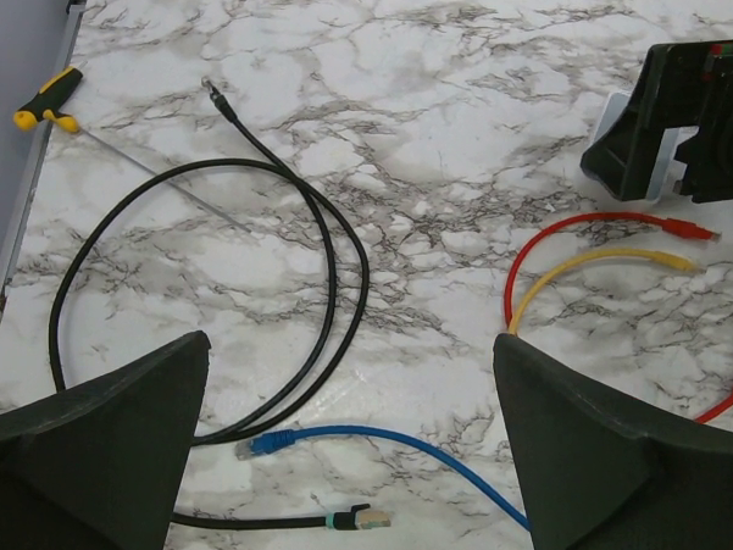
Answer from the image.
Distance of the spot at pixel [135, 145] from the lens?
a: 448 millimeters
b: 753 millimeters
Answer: a
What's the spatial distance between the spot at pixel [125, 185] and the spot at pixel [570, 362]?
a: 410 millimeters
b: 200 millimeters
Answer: a
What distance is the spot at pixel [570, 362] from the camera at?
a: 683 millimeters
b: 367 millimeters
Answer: b
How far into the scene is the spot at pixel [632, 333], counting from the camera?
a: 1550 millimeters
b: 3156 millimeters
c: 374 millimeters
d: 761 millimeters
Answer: c
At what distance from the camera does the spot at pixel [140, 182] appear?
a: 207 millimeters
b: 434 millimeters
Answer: b
